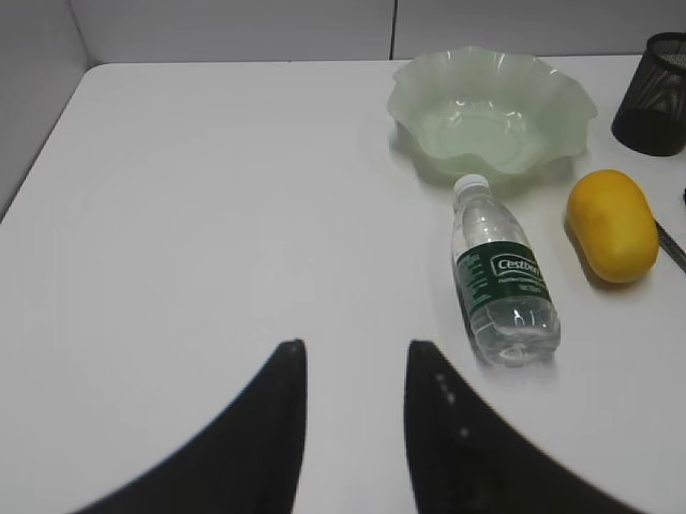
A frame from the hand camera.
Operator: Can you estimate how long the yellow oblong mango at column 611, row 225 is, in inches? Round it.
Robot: 4 inches
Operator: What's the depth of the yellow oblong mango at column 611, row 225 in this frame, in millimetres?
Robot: 427 millimetres
